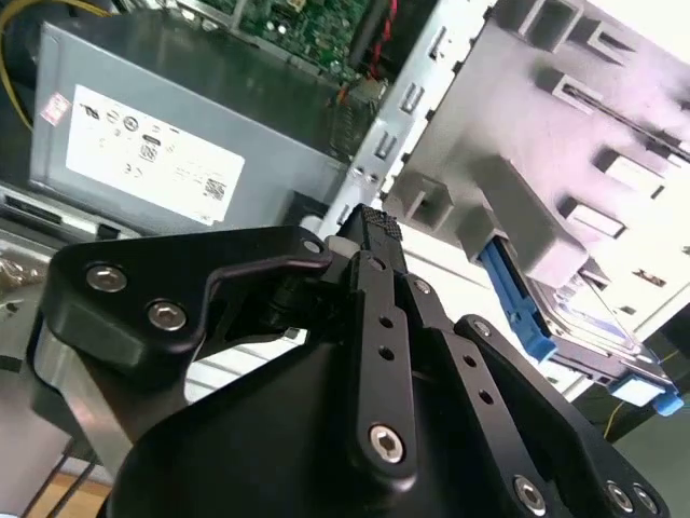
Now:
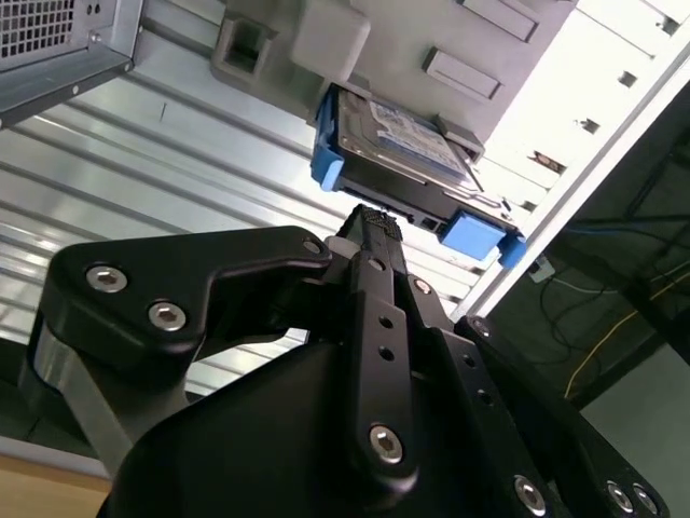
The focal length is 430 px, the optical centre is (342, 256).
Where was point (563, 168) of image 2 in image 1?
[664, 283]
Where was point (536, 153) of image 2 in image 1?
[641, 271]
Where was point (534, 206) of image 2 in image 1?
[634, 310]
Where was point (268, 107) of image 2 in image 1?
[423, 235]
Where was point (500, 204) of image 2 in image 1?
[655, 360]
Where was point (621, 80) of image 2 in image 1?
out of view
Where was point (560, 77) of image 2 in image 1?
[672, 217]
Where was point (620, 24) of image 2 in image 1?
out of view
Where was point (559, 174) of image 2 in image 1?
[661, 287]
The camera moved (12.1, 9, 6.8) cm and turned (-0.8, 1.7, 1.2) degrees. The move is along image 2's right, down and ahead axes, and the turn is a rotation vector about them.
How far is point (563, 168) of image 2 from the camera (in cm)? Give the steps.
In image 1: (664, 283)
Lens distortion: small
With the camera's turn undone = (664, 283) rotated by (0.8, -1.7, -1.2) degrees = (645, 270)
Disparity in y = 270 - 168 = 102 px
Pixels from centre = 270 - 256 = 14 px
Depth = (focal length · move down - pixels from centre · move ahead) / disparity = (430 · 9 - 14 · 6.8) / 102 = (3870 - 95.2) / 102 = 3774.8 / 102 = 37.0 cm
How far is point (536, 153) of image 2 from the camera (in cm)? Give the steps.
In image 1: (641, 271)
Lens distortion: small
With the camera's turn undone = (641, 271) rotated by (0.8, -1.7, -1.2) degrees = (623, 259)
Disparity in y = 259 - 153 = 106 px
Pixels from centre = 259 - 256 = 3 px
Depth = (focal length · move down - pixels from centre · move ahead) / disparity = (430 · 9 - 3 · 6.8) / 106 = (3870 - 20.4) / 106 = 3849.6 / 106 = 36.3 cm
